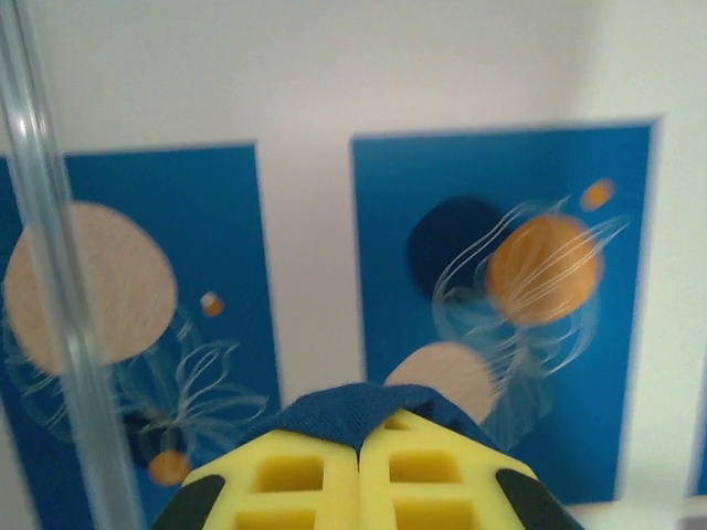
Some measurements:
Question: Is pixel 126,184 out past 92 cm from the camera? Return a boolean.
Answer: False

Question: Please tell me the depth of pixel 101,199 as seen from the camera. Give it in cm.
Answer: 56.8 cm.

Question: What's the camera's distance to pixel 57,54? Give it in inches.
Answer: 20.6 in.

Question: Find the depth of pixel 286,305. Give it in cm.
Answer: 61.6 cm.

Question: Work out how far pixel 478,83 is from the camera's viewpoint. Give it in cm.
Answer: 55.5 cm.

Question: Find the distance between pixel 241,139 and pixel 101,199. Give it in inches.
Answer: 8.0 in.

